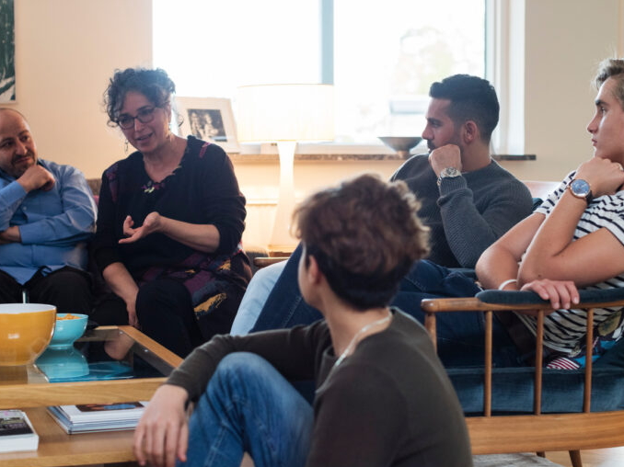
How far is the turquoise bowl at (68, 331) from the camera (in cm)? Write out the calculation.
Edge pixels: (48, 347), (87, 316)
Actual size ≈ 11.8 cm
Size in the image = √((87 - 48)² + (347 - 316)²) = 50 px
Focal length ≈ 850 px
Distance = focal length · actual size / size in the image = 850 · 11.8 / 50 = 200.6 cm
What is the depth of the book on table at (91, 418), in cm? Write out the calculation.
Edge pixels: (50, 413), (144, 409)
Actual size ≈ 18.0 cm
Size in the image = √((144 - 50)² + (413 - 409)²) = 94 px
Distance = focal length · actual size / size in the image = 850 · 18.0 / 94 = 162.8 cm
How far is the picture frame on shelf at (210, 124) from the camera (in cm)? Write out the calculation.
Edge pixels: (177, 124), (235, 124)
Actual size ≈ 26.5 cm
Size in the image = 235 - 177 = 58 px
Distance = focal length · actual size / size in the image = 850 · 26.5 / 58 = 388.4 cm
